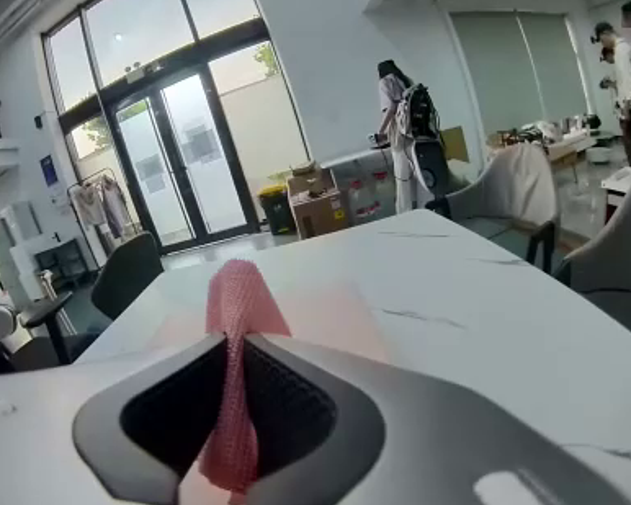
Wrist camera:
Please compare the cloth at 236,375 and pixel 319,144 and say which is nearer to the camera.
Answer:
cloth at 236,375
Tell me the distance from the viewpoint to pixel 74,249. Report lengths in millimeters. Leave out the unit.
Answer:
2545
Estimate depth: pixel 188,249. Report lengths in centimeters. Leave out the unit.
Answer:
306.4
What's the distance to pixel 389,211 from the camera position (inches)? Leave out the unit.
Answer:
93.7
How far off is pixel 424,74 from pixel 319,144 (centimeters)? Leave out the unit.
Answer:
148.0
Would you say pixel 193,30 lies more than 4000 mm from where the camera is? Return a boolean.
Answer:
false
